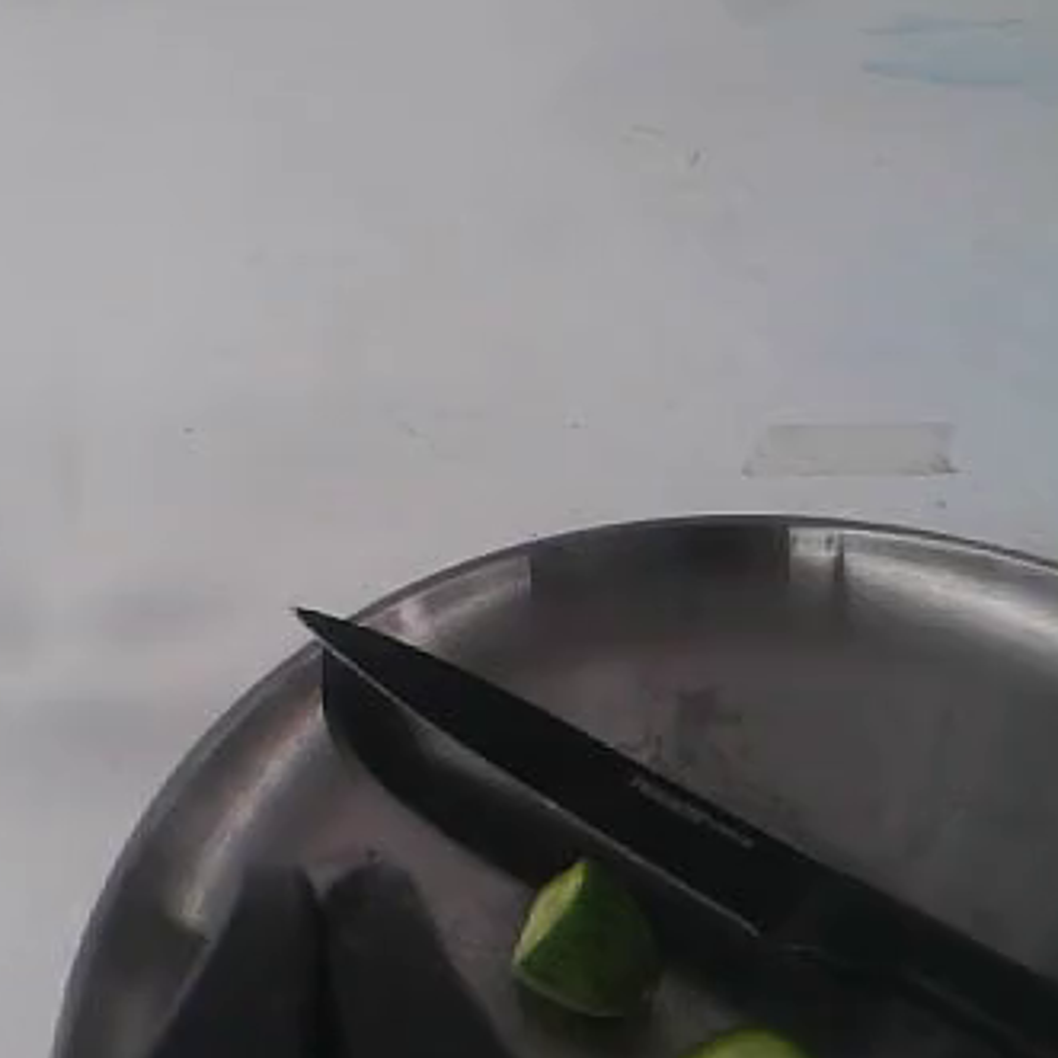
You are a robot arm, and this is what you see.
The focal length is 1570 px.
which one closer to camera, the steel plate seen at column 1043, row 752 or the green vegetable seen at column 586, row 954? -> The green vegetable
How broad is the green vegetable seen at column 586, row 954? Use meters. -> Around 0.023 m
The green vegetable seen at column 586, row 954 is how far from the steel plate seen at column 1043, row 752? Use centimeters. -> Around 10.8 cm
